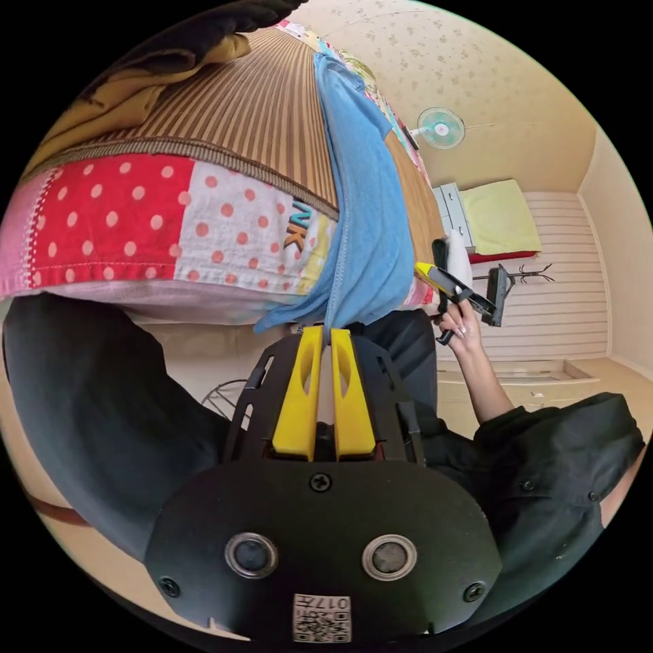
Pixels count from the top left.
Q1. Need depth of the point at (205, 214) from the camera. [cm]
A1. Approx. 16.5 centimetres

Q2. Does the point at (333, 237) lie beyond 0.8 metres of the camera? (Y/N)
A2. N

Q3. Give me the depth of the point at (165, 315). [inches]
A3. Approx. 10.8 inches

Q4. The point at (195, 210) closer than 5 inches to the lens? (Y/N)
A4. N

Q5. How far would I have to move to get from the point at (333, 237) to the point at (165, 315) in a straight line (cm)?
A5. Approx. 34.7 centimetres

